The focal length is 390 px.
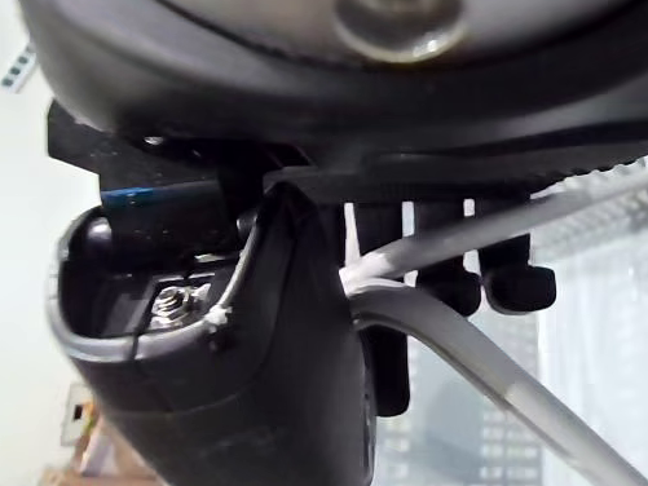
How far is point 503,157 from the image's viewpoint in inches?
2.42

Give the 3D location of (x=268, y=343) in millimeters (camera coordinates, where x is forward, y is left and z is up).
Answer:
(54, 7, -14)

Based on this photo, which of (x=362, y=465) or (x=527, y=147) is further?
(x=362, y=465)

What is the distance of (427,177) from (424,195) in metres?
0.017

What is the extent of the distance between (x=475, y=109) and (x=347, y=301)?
0.047m

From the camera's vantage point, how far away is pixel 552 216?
11.9 centimetres

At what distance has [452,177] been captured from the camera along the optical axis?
7.1cm

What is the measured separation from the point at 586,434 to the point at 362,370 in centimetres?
7.5

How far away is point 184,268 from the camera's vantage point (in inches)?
2.49

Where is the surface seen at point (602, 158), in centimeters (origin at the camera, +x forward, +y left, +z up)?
(6.4, -4.9, 1.5)

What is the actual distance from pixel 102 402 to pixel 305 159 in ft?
0.153

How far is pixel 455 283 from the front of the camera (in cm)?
13.1

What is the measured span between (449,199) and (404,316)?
0.032m

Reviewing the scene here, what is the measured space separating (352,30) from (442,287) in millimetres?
101

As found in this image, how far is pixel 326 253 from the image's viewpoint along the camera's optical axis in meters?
0.076

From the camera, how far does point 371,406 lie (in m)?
0.119

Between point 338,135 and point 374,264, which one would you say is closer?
point 338,135

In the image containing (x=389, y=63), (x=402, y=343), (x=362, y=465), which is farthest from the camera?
(x=402, y=343)

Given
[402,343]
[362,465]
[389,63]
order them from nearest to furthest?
1. [389,63]
2. [362,465]
3. [402,343]

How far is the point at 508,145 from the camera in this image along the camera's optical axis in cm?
5.8

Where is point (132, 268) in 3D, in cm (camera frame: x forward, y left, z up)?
(6.5, 2.9, -0.4)

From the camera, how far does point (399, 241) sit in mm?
113

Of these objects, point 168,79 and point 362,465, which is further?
point 362,465
